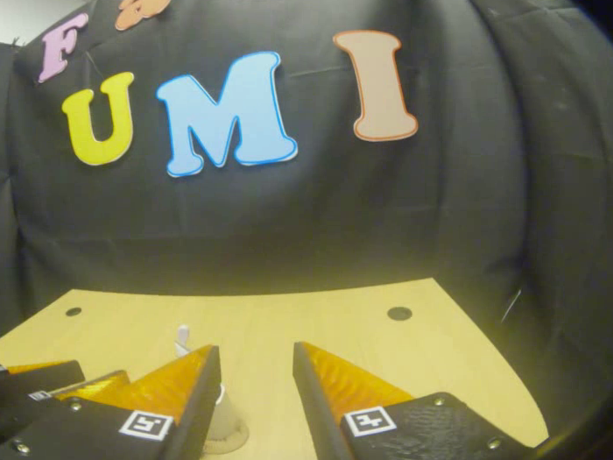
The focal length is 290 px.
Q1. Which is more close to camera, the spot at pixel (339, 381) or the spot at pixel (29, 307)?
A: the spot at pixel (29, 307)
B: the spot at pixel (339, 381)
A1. B

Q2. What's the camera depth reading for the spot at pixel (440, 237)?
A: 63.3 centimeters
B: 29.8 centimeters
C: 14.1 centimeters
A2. A

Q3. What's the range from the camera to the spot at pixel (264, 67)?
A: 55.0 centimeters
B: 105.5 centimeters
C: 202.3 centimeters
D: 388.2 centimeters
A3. A

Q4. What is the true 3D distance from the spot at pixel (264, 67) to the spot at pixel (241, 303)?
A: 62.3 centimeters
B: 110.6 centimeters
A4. A

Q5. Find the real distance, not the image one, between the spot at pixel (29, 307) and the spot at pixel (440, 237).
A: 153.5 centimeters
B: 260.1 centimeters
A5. A

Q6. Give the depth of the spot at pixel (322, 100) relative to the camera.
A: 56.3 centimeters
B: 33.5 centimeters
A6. A

